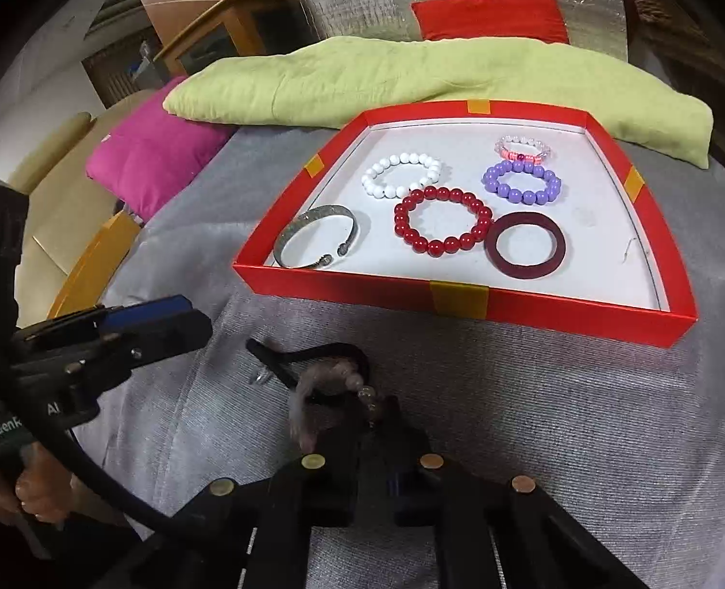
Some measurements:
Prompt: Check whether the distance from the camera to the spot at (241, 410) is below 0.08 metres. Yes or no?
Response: no

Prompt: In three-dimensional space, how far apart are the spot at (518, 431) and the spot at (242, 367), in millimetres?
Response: Straight line: 152 millimetres.

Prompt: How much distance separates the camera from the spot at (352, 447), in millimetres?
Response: I'd estimate 85 millimetres.

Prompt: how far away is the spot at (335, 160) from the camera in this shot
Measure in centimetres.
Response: Its depth is about 27.5 centimetres.

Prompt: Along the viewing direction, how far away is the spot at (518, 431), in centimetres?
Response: Approximately 10.0 centimetres.

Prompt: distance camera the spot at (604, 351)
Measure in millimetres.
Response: Approximately 105 millimetres.

